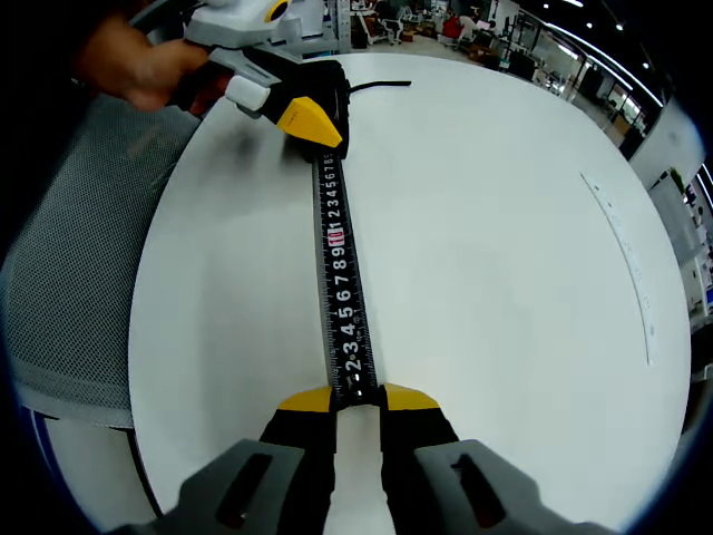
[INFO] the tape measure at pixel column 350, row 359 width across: 2.2 cm
